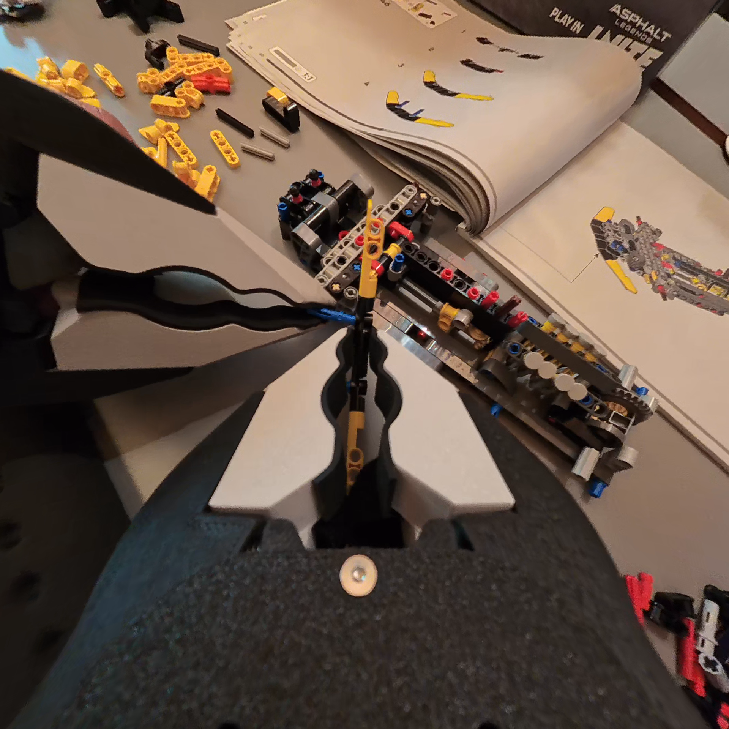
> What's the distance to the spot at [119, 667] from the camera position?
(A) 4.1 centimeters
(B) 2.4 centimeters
A
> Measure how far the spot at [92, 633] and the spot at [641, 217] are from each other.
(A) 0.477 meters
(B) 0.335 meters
B
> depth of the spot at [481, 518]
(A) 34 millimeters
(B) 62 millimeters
B
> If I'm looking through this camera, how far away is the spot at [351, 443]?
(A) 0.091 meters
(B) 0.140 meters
B
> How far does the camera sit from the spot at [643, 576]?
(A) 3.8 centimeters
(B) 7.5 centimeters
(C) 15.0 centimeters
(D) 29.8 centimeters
C
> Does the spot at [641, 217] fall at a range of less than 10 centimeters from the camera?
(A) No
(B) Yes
A
